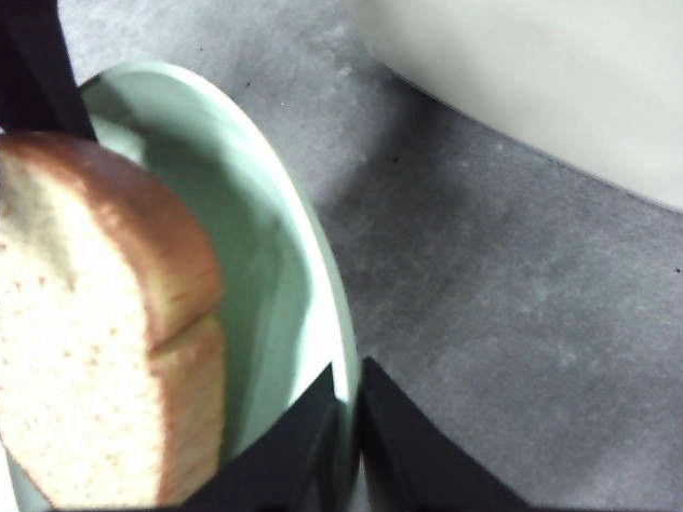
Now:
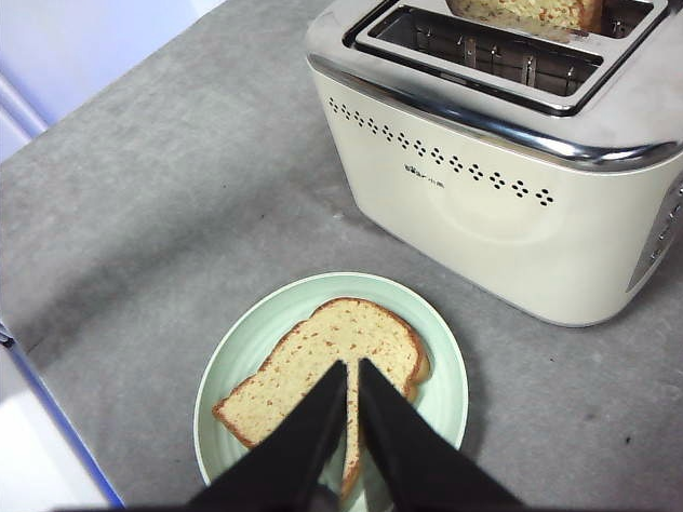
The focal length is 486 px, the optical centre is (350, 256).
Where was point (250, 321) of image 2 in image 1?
hidden
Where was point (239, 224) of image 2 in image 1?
hidden
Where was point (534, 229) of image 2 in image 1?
[669, 40]
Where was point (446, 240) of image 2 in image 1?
[498, 87]
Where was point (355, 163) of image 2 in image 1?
out of view
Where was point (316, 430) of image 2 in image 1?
on the gripper
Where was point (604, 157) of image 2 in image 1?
out of view
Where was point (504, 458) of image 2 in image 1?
[592, 427]
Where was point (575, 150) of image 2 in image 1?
out of view
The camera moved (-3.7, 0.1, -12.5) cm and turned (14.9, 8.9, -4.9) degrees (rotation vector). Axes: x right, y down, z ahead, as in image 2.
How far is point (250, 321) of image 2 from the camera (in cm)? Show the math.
Same point in image 1: hidden, so can't triangulate
Estimated depth: about 40.0 cm
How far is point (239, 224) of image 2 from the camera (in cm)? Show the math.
Same point in image 1: hidden, so can't triangulate
Estimated depth: about 49.9 cm
